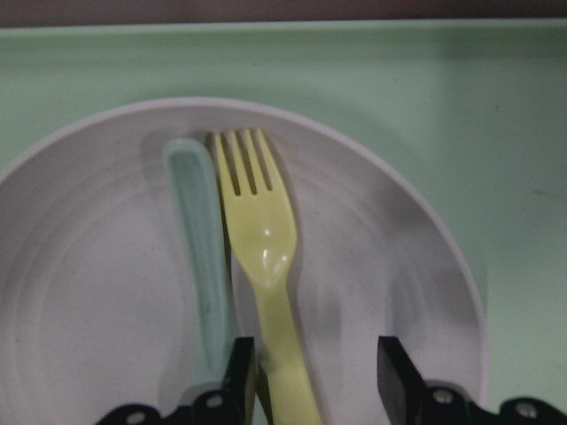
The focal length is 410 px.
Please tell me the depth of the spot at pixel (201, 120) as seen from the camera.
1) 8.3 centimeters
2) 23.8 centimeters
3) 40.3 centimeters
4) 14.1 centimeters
4) 14.1 centimeters
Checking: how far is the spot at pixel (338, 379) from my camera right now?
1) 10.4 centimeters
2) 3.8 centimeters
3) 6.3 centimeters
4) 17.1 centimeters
4) 17.1 centimeters
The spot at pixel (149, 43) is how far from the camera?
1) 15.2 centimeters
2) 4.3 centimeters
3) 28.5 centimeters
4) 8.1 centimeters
1) 15.2 centimeters
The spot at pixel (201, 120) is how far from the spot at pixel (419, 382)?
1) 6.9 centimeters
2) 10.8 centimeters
2) 10.8 centimeters
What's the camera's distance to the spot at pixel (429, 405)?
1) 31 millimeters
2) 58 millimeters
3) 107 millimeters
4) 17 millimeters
3) 107 millimeters
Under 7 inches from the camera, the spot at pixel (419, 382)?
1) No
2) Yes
2) Yes
